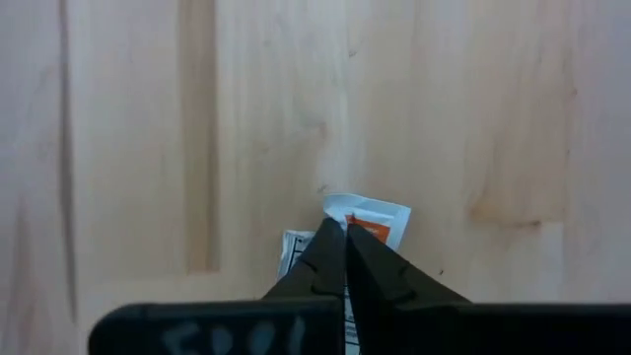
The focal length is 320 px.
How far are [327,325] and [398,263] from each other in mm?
43

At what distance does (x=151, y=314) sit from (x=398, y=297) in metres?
0.043

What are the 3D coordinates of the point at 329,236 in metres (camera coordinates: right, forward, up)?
(0.003, 0.093, -0.016)

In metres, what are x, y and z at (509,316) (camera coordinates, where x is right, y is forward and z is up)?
(0.022, 0.036, -0.015)

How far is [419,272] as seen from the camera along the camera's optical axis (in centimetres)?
7.1

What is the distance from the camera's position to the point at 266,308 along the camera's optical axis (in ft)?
0.117

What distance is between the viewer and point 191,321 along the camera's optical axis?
0.117ft

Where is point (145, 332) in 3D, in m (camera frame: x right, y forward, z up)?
(-0.020, 0.036, -0.017)

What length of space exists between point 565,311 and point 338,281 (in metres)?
0.040

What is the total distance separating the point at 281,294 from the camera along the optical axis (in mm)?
62

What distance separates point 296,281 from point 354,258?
0.023 m

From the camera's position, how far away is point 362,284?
7.9 centimetres

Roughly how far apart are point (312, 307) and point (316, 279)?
0.102ft

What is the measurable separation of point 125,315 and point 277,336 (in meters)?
0.017

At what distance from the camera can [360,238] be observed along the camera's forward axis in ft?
0.301

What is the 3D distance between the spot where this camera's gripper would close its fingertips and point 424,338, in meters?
0.064

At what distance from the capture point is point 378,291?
0.067 meters

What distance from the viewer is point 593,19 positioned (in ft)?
0.407

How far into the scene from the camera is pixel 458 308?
3.8cm
